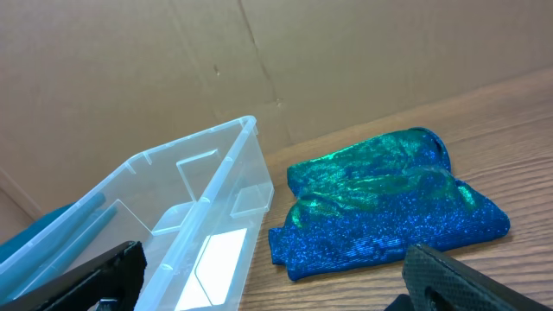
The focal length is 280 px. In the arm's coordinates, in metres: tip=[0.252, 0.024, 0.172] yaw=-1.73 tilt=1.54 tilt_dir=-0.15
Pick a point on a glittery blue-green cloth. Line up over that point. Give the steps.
Glittery blue-green cloth: pixel (390, 203)
Spot straight below the gripper: below the image
Offset right in the image ≈ 0.080 m
Offset up in the image ≈ 0.196 m
Image right, in the arm's axes = (cos(yaw), sin(yaw)) = (cos(-1.73), sin(-1.73)) = (-0.159, -0.987)
Image up, in the arm's axes = (-sin(yaw), cos(yaw)) = (0.987, -0.159)
Move = offset right * image right + offset up * image up = 0.080 * (-0.159, -0.987) + 0.196 * (0.987, -0.159) = (0.181, -0.110) m
Target = tip + move = (0.252, 0.024) + (0.181, -0.110) = (0.433, -0.086) m
Length of the move = sqrt(0.181^2 + (-0.110)^2) = 0.212 m
Already lined up (within 0.02 m)? 0.212 >= 0.02, so no
